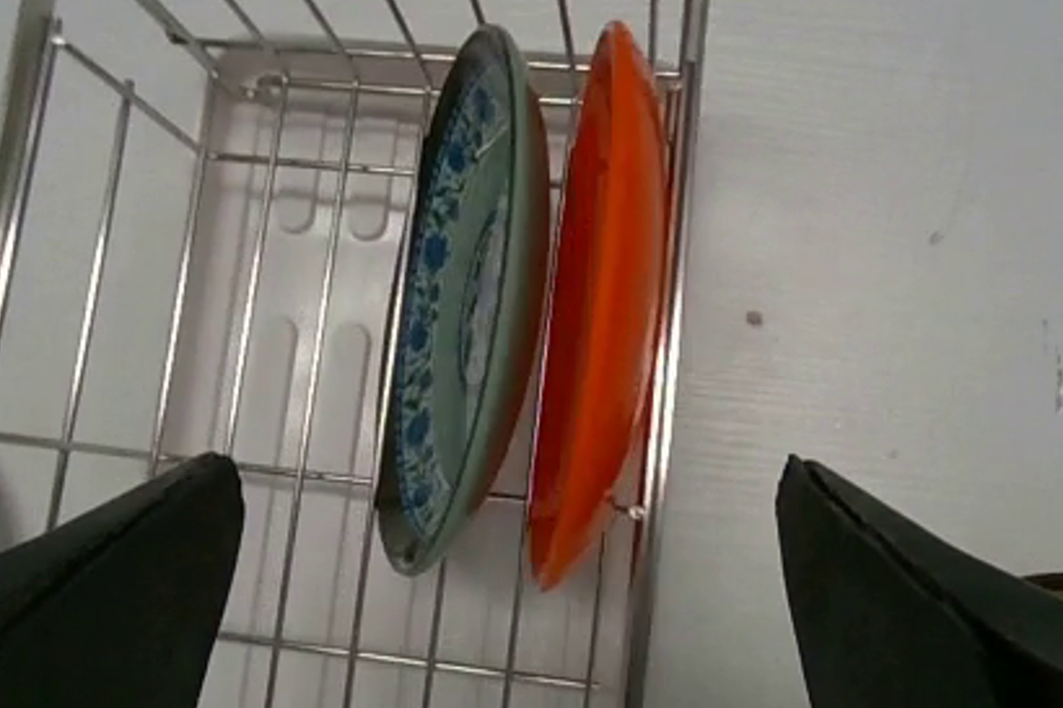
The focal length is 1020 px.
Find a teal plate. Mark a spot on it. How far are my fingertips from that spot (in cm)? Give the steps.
Where the fingertips would meet: pixel (507, 484), depth ≈ 14.9 cm
Teal plate: pixel (460, 291), depth ≈ 32.3 cm
Ahead = object depth - fingertip depth = 32.3 - 14.9 = 17.4 cm
Right of the fingertips ≈ -2.2 cm
Down from the fingertips ≈ -4.2 cm
Straight-line distance = √(ahead² + right² + down²) = √(17.4² + (-2.2)² + (-4.2)²) = 18.0 cm
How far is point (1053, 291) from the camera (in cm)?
37.0
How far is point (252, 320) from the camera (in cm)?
38.0
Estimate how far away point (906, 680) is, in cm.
9.9
